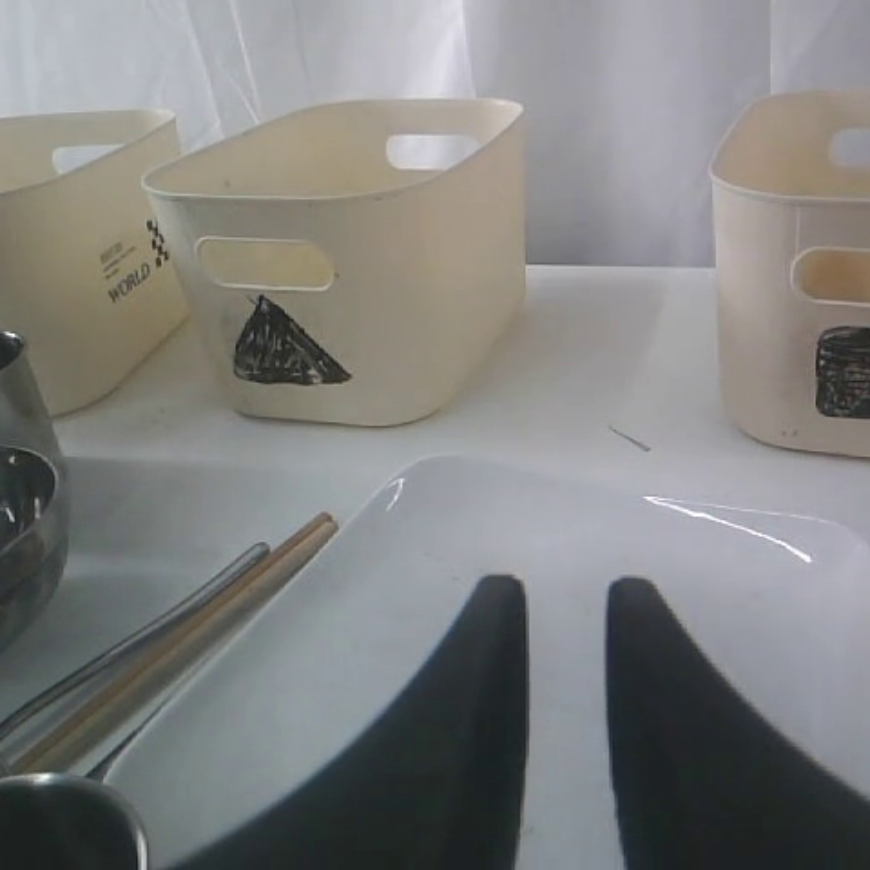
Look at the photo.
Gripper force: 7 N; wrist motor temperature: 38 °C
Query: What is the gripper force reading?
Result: 7 N
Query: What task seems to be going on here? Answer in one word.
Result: Sorting
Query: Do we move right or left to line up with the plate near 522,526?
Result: left
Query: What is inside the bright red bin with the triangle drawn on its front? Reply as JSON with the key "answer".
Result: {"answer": "The bin with the triangle is cream, not bright red, and no contents can be seen in it from here."}
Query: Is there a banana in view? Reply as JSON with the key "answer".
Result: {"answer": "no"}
